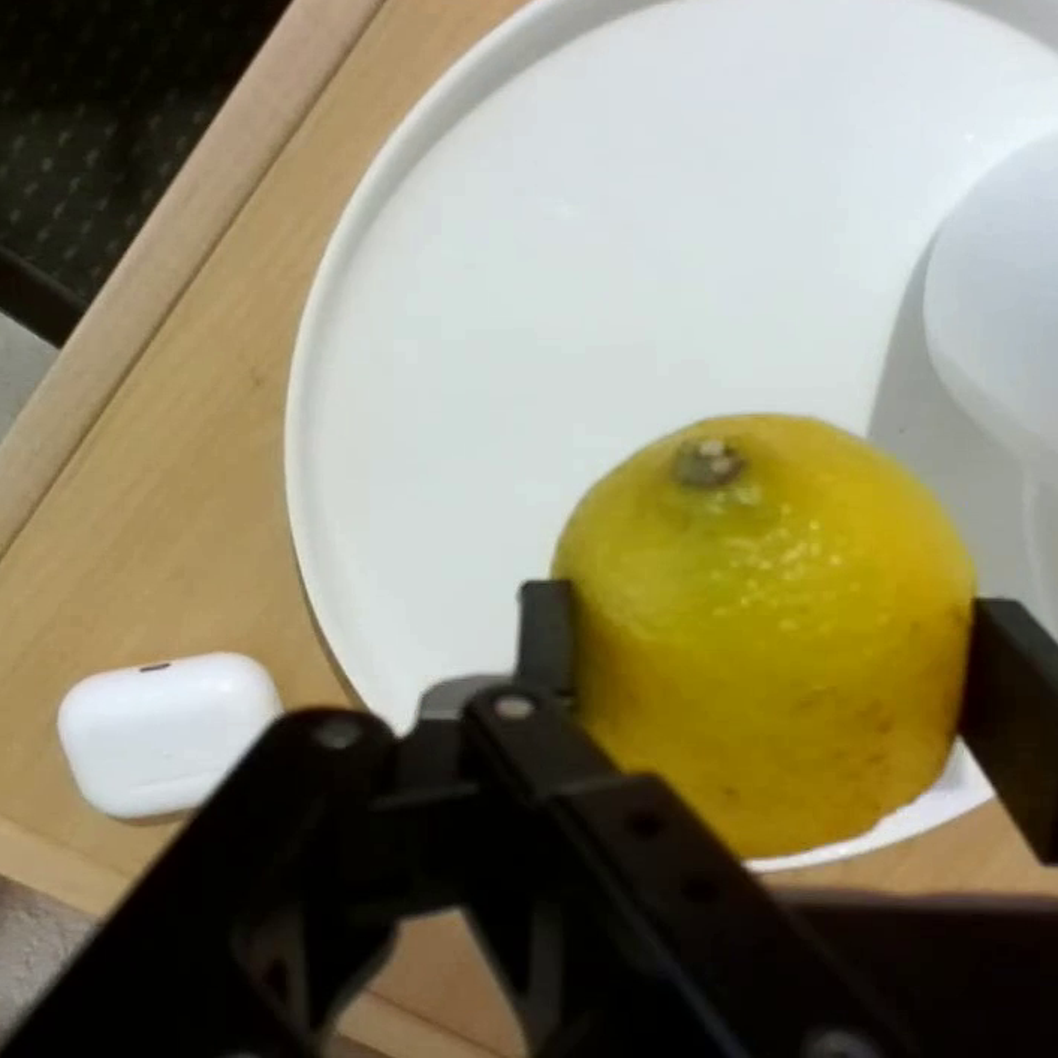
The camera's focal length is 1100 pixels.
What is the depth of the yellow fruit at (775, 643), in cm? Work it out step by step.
Actual span ≈ 6.4 cm
Endpoints: (738, 416), (809, 848)
Span in the image = sqrt((809 - 738)^2 + (848 - 416)^2) = 438 px
Distance = focal length * actual span / span in the image = 1100 * 6.4 / 438 = 16.1 cm
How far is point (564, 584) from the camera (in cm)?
15.8
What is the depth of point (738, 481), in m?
0.154
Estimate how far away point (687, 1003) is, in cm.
7.6
